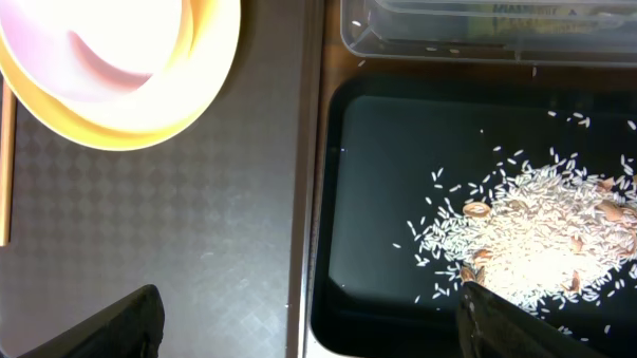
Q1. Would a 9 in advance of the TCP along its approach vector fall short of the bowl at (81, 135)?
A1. Nope

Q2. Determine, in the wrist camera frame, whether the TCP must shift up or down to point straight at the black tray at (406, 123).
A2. up

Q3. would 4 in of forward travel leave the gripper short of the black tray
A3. Yep

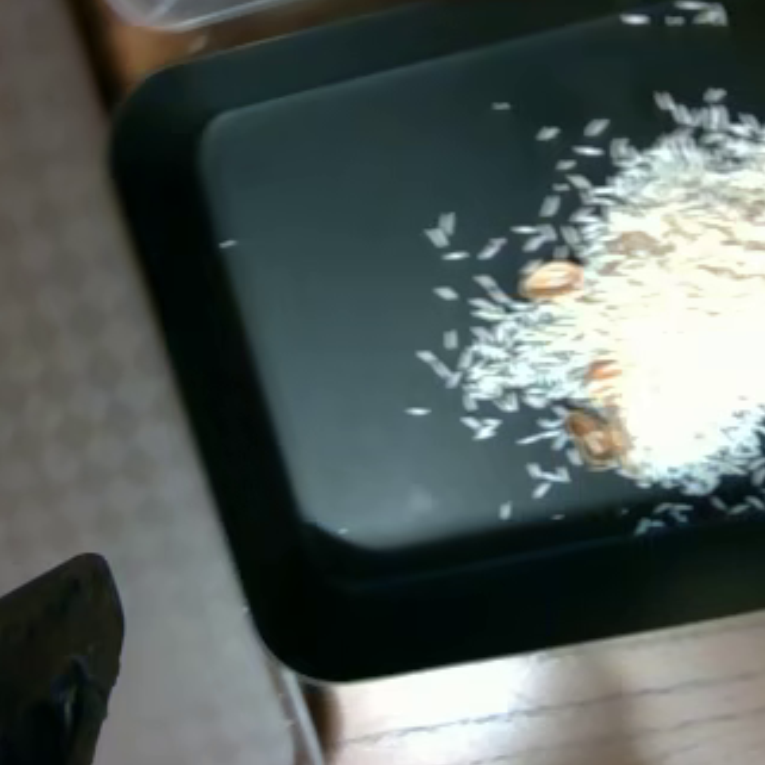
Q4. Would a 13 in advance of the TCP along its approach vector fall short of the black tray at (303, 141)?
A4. Nope

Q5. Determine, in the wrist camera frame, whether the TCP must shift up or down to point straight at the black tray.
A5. up

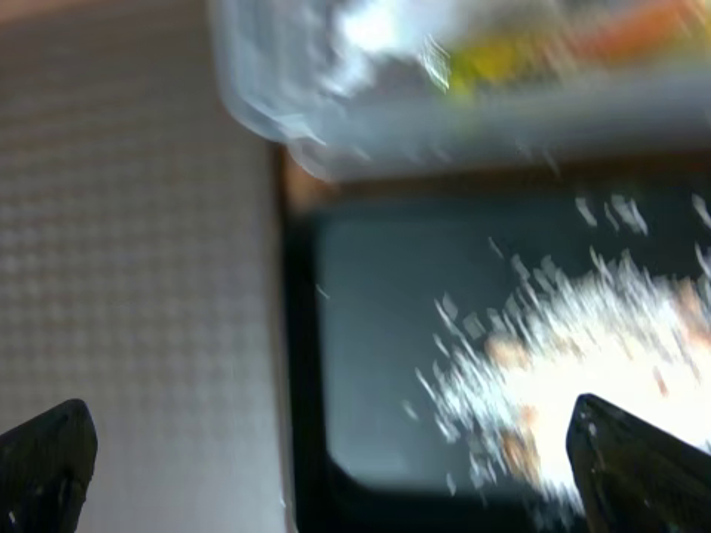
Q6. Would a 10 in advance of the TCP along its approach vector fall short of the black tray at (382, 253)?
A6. Nope

